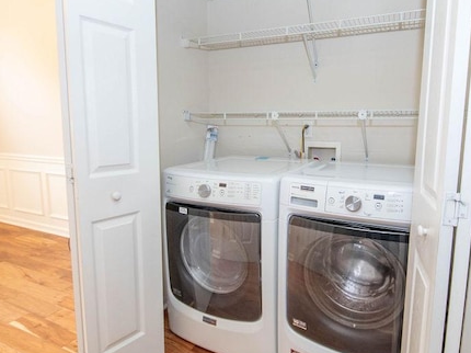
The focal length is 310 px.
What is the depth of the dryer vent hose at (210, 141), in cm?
224.6
